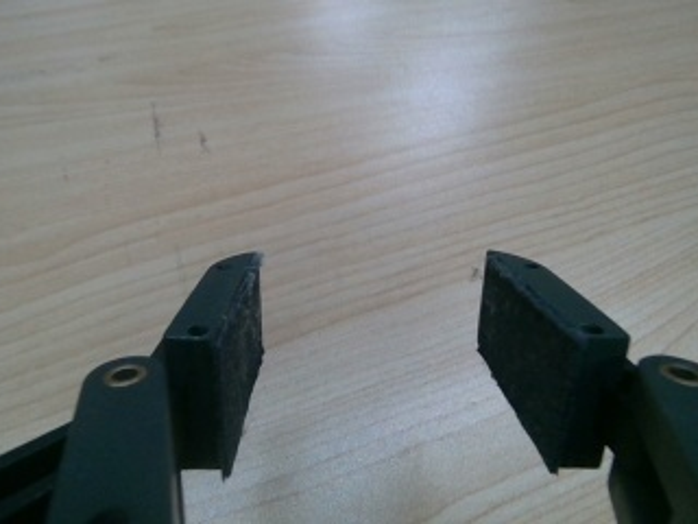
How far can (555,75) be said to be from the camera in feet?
0.895

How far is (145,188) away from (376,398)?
135 mm

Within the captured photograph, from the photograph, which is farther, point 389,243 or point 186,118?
point 186,118

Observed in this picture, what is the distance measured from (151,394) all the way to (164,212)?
0.149 meters

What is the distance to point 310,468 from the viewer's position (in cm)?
13.9

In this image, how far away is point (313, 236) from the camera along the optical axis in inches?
7.58

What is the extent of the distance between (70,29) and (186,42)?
0.077m

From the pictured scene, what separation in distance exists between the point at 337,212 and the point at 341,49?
0.133 metres

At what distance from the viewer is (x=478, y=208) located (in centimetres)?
20.7

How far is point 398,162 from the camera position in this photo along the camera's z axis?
0.730 feet

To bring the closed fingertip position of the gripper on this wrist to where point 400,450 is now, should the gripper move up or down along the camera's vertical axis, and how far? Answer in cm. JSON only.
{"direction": "down", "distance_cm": 4.9}

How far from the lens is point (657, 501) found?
0.208 ft

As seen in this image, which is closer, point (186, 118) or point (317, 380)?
point (317, 380)

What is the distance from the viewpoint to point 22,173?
0.681 feet

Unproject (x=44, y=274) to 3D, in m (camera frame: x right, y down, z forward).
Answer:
(-0.117, 0.005, 0.175)

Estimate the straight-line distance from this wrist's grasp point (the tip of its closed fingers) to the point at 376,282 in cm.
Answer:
6.7

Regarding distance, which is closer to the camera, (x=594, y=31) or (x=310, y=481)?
(x=310, y=481)

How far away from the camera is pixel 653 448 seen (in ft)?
0.203

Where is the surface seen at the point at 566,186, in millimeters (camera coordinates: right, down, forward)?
(97, -34, 218)

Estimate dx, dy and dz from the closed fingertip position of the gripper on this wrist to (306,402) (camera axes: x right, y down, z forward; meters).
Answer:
(-0.017, 0.038, 0.037)

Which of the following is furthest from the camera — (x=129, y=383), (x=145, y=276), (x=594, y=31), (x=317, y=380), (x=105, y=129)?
(x=594, y=31)

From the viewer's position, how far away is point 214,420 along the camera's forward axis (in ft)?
0.239

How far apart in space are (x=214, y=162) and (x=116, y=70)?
0.336ft

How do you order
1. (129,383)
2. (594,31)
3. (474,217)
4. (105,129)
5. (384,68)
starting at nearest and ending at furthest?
(129,383), (474,217), (105,129), (384,68), (594,31)

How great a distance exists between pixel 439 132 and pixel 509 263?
154 millimetres

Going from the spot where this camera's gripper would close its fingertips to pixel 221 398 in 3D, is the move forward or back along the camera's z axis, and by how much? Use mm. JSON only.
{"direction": "back", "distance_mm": 41}

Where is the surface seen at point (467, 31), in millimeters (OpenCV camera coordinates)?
(74, -145, 300)
